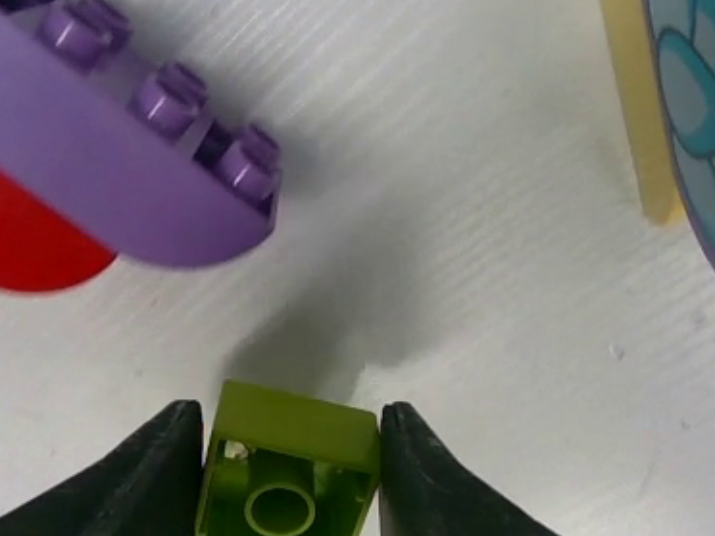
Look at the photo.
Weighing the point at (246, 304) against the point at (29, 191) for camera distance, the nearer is the point at (29, 191).
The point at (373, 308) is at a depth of 0.156 m.
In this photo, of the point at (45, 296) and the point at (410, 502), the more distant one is the point at (45, 296).
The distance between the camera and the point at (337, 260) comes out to 0.151 m.
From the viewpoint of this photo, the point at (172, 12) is 0.131 m away.
